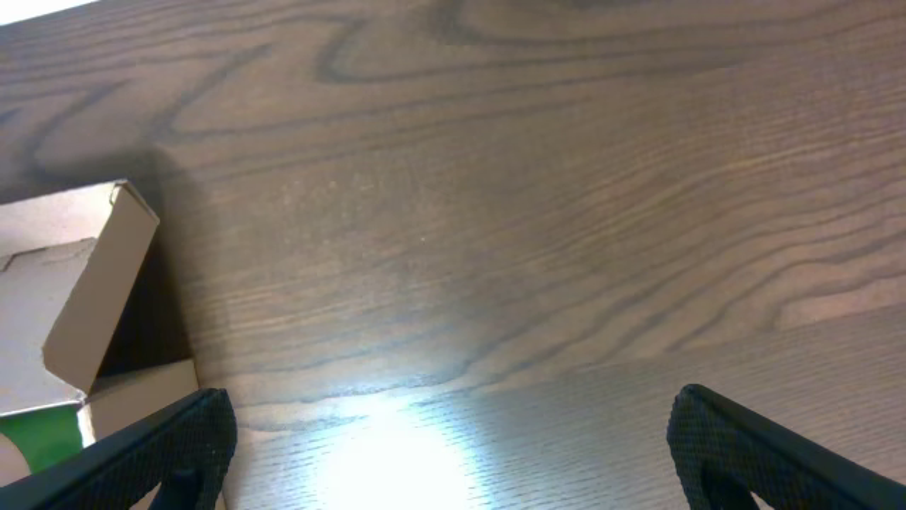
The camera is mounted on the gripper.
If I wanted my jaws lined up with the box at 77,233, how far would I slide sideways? 0.27 m left
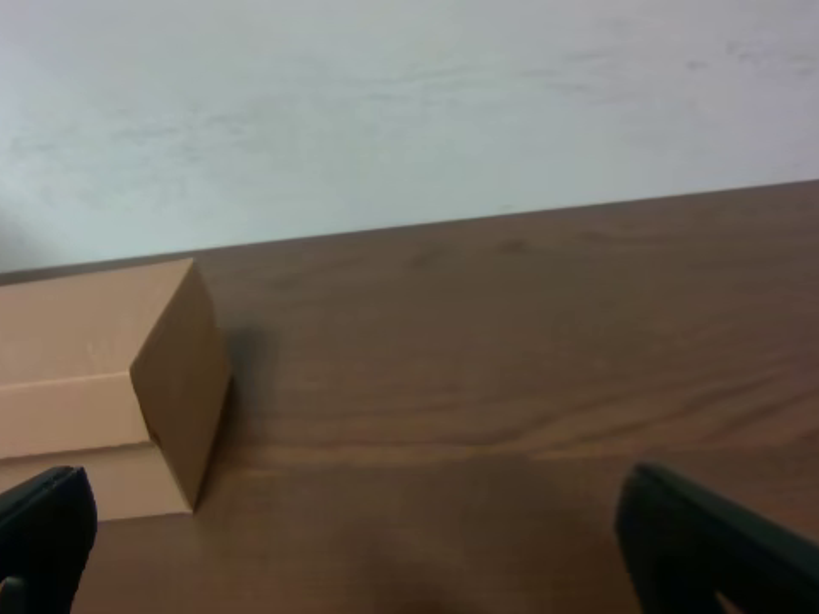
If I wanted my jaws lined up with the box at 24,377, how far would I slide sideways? 0.16 m left
